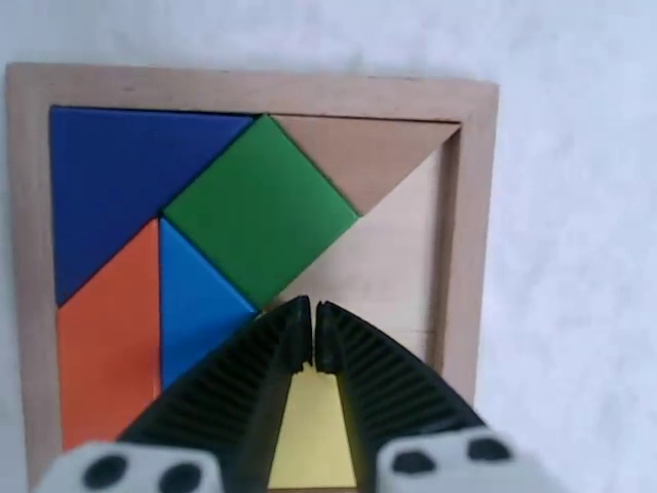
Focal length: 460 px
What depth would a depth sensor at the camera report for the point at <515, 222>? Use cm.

14 centimeters.

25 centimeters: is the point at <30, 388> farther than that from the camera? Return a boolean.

False

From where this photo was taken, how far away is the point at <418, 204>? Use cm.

14 centimeters.

